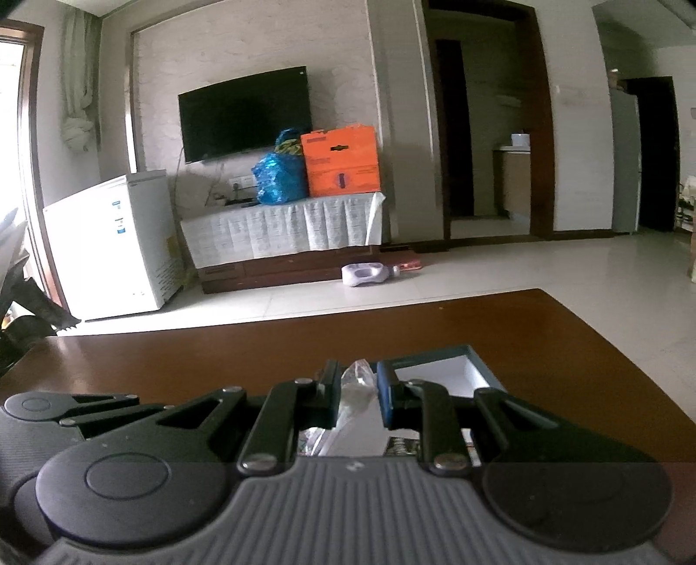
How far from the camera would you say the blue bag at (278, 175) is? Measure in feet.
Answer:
5.9 feet
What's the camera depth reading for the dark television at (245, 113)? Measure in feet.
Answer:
6.4 feet
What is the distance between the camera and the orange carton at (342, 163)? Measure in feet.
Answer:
5.9 feet
